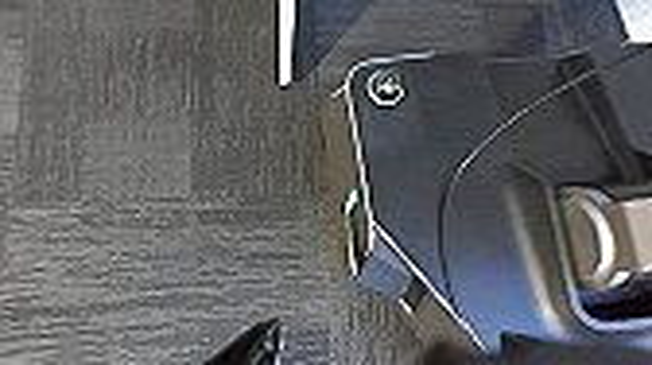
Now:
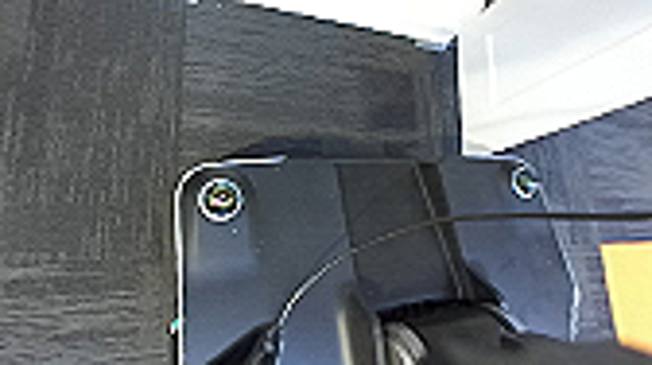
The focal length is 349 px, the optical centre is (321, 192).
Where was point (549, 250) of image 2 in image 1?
out of view
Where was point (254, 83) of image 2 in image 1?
[379, 31]
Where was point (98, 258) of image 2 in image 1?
[263, 194]
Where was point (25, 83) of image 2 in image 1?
[196, 52]
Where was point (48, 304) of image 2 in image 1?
[232, 231]
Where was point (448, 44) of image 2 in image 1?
out of view
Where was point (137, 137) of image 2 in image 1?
[283, 90]
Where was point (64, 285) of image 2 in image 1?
[240, 215]
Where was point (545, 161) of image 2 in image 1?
out of view
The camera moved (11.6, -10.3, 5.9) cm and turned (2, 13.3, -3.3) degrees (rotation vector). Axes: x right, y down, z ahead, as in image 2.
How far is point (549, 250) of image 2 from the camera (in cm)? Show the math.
Match in image 1: out of view, so can't triangulate
Estimated depth ≈ 59.2 cm
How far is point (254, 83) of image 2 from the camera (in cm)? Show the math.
Match in image 1: (379, 31)
Lens distortion: small
Without the rotation = (379, 31) rotated by (-2, -13.3, 3.3) degrees = (306, 49)
Disparity in x = 306 − 254 = 52 px
Pixels from centre = 306 − 321 = -15 px
Depth = (focal length × move right − pixels from centre × move ahead) ÷ disparity = (349 × 11.6 − (-15) × 5.9) ÷ 52 = (4048.4 − (-88.5)) ÷ 52 = 4136.9 ÷ 52 = 79.6 cm
